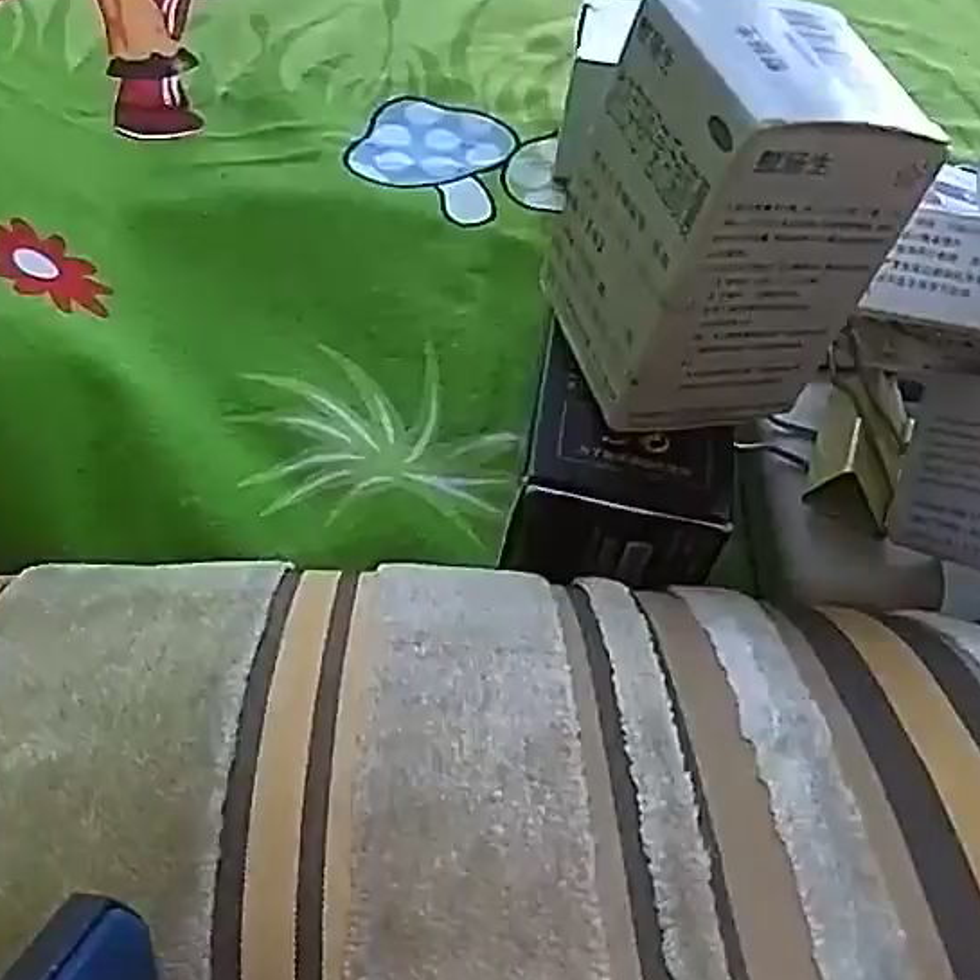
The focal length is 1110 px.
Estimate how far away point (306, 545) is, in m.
0.217
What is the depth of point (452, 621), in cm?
16.1
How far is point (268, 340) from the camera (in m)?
0.245
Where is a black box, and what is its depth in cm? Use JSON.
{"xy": [633, 511], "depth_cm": 19.4}
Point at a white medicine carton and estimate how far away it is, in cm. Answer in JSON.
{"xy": [752, 162], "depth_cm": 14.8}
